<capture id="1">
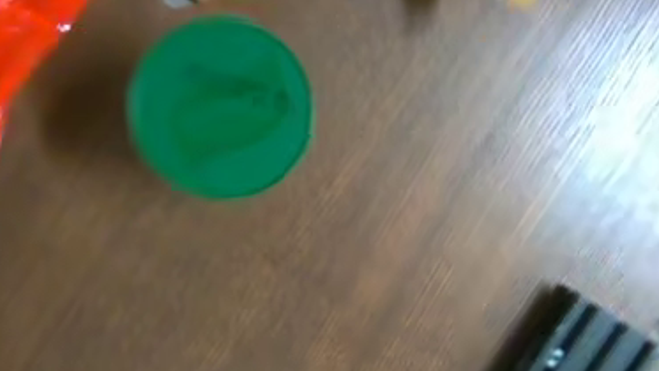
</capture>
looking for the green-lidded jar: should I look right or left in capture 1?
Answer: left
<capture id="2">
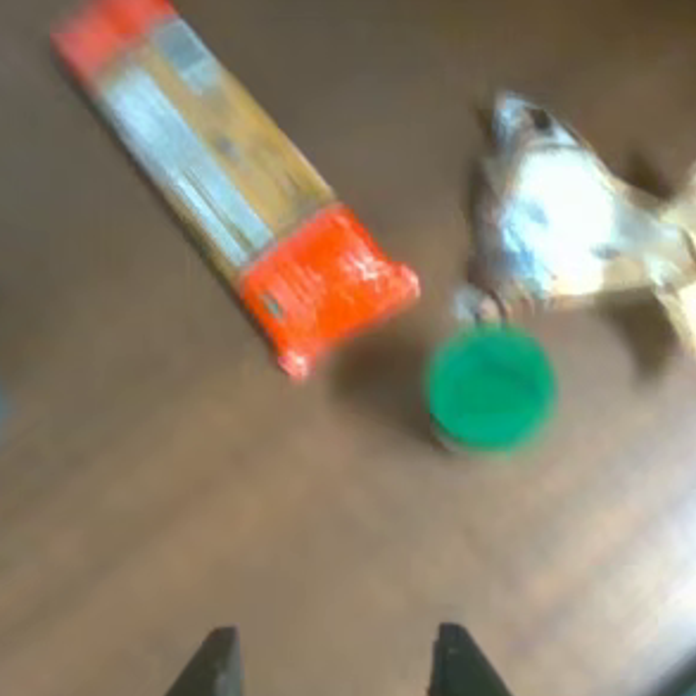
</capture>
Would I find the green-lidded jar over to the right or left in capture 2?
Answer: right
